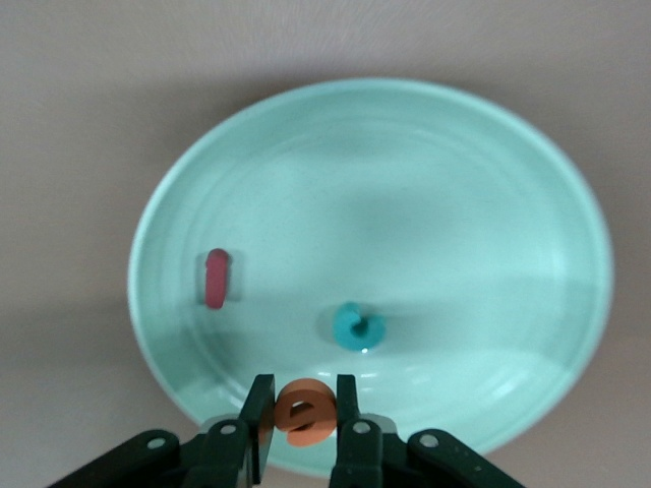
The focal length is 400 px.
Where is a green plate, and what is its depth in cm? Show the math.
Location: (427, 162)
Edge pixels: (136, 234), (612, 284)
Apparent span = sqrt((612 - 136)^2 + (284 - 234)^2) = 479 px
Real span: about 18.7 cm
Depth = focal length * real span / apparent span = 400 * 18.7 / 479 = 15.6 cm
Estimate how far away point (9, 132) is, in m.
0.158
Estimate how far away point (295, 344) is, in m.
0.194
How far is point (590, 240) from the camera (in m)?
0.151
